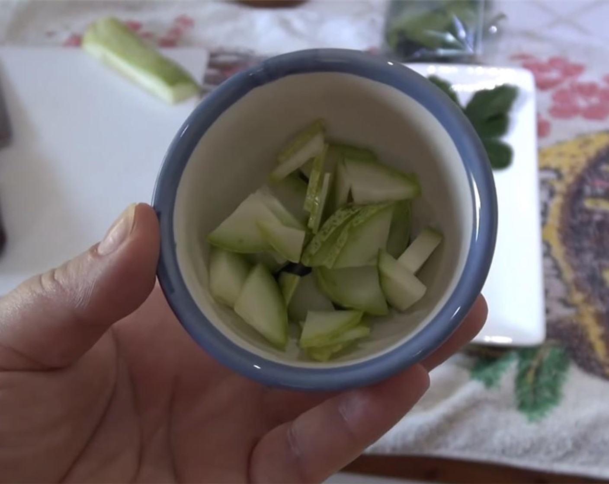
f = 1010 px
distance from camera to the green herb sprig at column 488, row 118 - 0.445 m.
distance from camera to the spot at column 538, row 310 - 0.403 m.
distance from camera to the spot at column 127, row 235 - 0.299 m.
